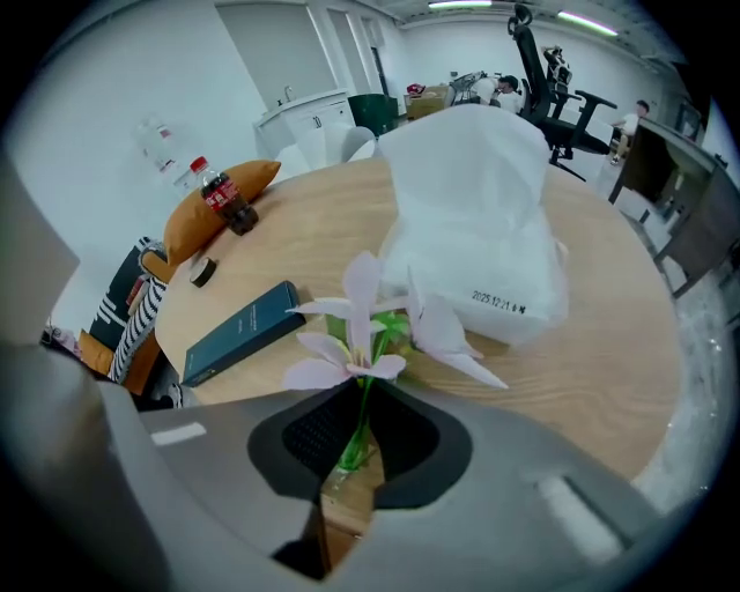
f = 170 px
The spot at pixel <211, 239> closer than 0.25 m to the lens? No
Is the spot at pixel <461, 237> nearer to the point the photo was taken from than the spot at pixel <219, 219>? Yes
Which of these is closer to the viewer: the spot at pixel <396, 149> or the spot at pixel <317, 202>? The spot at pixel <396, 149>
The spot at pixel <213, 380> farther than the spot at pixel <509, 342> by? About 0.047 m
